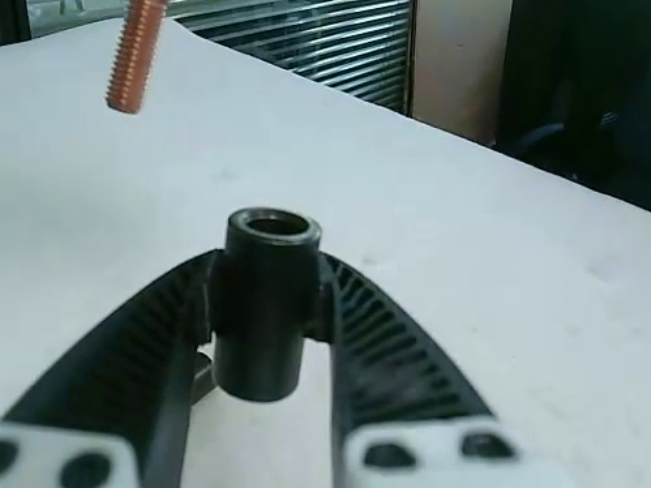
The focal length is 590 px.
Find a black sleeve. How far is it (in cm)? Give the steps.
Pixel: (266, 299)
Opposite edges: (237, 396), (285, 211)
Size in the image = √((285 - 237)² + (396 - 211)²) = 191 px
Actual size ≈ 4.2 cm
Distance from the camera = focal length · actual size / size in the image = 590 · 4.2 / 191 = 13.0 cm
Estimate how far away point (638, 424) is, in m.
0.27
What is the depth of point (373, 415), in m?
0.08
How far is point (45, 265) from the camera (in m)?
0.33
